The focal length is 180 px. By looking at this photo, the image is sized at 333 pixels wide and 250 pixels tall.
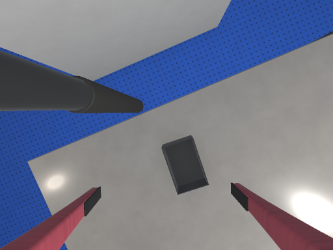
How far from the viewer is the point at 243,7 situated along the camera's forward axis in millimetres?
1124

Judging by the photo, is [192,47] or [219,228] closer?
[219,228]

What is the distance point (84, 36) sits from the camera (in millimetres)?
681

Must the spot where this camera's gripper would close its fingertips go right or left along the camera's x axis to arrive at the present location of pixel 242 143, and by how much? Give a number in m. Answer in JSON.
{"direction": "right", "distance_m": 0.190}

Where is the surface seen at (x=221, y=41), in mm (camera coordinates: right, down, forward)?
(342, -521, 1142)

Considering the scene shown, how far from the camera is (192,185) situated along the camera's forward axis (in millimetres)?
444

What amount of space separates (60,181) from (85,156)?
0.096m

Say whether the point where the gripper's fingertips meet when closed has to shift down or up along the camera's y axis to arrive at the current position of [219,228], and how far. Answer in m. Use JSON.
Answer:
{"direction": "down", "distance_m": 0.220}

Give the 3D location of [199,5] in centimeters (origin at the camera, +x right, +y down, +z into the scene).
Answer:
(14.3, -51.9, 79.8)

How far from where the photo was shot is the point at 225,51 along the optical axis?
1.145m

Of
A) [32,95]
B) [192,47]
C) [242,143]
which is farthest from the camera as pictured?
[192,47]

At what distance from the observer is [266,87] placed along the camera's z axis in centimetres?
44.5

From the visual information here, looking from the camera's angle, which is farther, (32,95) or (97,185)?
(97,185)

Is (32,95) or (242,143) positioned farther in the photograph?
(242,143)

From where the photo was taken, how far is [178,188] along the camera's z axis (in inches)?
17.96

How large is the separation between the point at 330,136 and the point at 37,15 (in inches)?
32.34

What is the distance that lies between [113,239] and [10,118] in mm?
1210

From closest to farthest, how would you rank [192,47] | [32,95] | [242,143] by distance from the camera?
[32,95]
[242,143]
[192,47]

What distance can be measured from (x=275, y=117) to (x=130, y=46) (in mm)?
741

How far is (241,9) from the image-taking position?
44.32 inches

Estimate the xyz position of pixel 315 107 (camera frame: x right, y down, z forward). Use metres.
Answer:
(0.362, -0.042, 0.444)

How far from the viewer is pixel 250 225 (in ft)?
1.539

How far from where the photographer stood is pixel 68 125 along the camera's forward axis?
1.210m

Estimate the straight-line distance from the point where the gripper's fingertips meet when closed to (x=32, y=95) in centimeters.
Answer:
23.1

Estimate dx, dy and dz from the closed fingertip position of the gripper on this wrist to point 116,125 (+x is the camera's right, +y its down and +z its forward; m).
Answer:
(-0.126, -0.046, 0.331)

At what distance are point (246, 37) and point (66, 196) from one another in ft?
4.063

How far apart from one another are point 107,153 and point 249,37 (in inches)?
44.26
